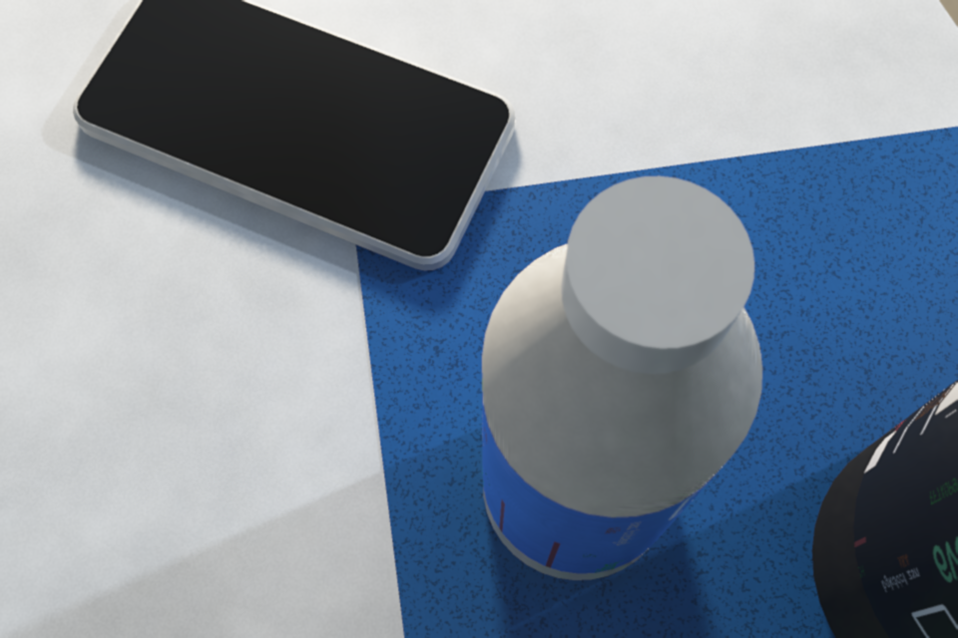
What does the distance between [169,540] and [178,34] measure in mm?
175

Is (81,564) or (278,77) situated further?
(278,77)

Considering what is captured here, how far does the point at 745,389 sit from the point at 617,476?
0.03 meters

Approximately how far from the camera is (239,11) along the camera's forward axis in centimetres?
38.9

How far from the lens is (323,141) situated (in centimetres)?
37.1

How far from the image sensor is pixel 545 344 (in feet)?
0.66

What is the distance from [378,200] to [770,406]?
0.465 feet

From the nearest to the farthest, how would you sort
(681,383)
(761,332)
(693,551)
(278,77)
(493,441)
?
1. (681,383)
2. (493,441)
3. (693,551)
4. (761,332)
5. (278,77)

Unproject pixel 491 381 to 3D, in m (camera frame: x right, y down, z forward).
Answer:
(0.002, 0.012, 0.221)

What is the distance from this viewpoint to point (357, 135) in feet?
1.22

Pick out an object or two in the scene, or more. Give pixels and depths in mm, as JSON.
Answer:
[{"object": "bottle", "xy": [618, 378], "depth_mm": 191}]

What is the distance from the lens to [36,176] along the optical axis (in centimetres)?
37.7

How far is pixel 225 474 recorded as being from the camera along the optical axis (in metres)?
0.34

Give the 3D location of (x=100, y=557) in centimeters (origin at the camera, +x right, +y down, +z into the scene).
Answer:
(-11.4, 7.2, 33.2)

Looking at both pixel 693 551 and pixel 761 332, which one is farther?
pixel 761 332

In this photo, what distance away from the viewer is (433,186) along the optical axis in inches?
14.36

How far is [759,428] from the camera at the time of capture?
344mm

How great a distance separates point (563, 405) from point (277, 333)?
17.4 cm
